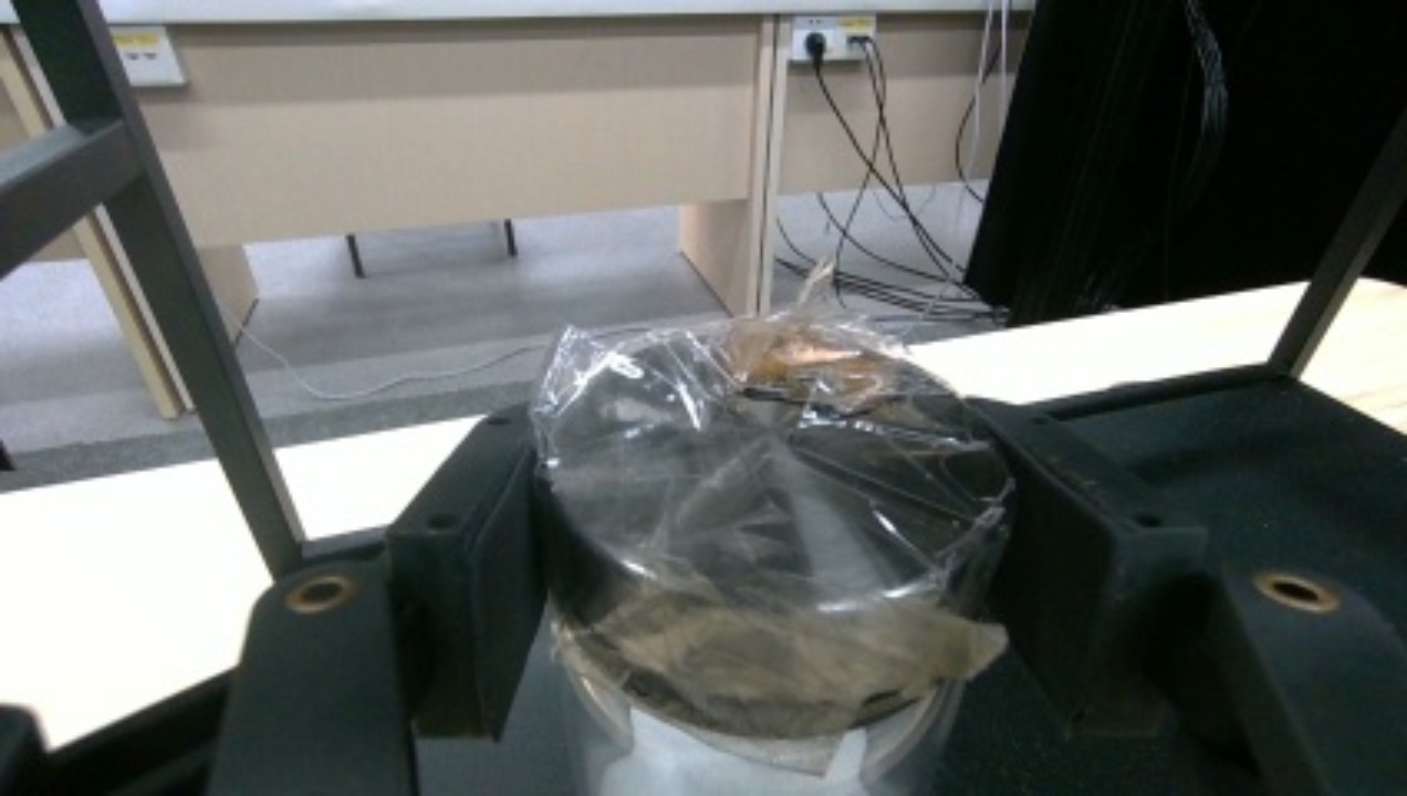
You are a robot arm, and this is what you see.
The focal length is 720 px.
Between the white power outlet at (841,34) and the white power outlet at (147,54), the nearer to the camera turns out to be the white power outlet at (147,54).
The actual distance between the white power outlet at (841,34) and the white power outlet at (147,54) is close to 117.7 cm.
